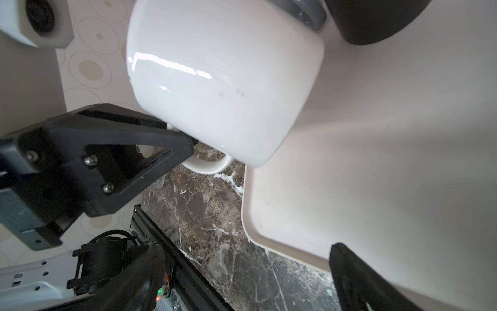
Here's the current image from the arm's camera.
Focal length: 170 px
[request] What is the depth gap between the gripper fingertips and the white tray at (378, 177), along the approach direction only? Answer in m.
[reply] ~0.063 metres.
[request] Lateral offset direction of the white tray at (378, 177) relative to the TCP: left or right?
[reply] Right.
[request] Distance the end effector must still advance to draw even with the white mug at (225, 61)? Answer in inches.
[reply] ~0.9 inches.
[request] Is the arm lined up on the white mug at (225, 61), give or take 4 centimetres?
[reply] No.
